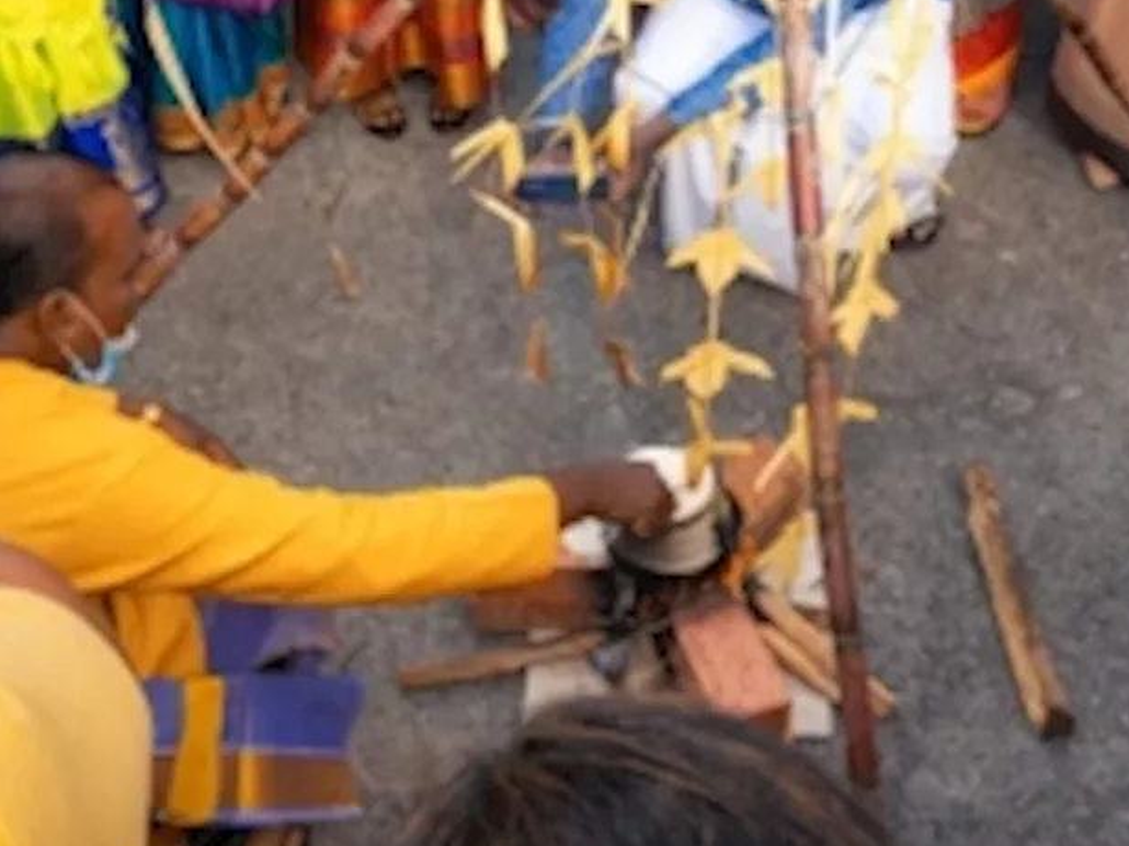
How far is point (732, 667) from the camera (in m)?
2.630
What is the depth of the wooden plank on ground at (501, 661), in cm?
280.5
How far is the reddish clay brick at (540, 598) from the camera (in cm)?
281.2
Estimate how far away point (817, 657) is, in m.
2.787
